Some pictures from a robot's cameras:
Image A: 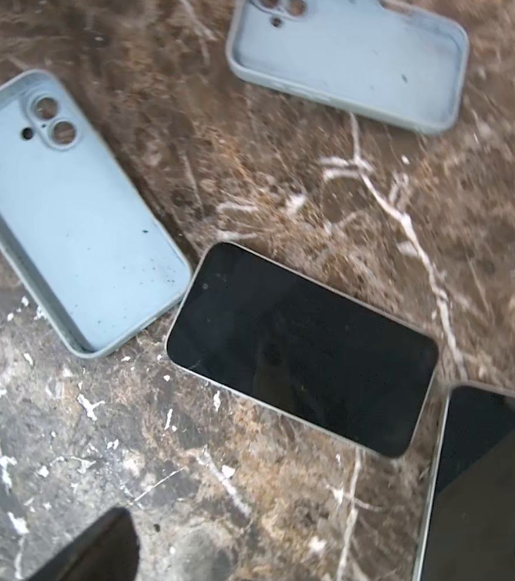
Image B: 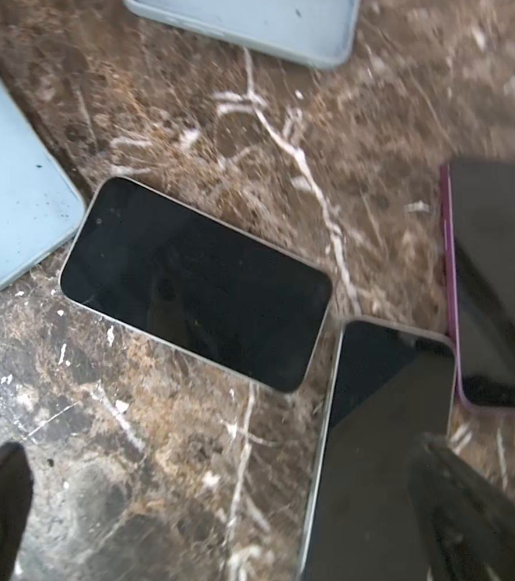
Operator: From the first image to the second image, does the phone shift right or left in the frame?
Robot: Left.
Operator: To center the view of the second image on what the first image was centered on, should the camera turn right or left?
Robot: Left.
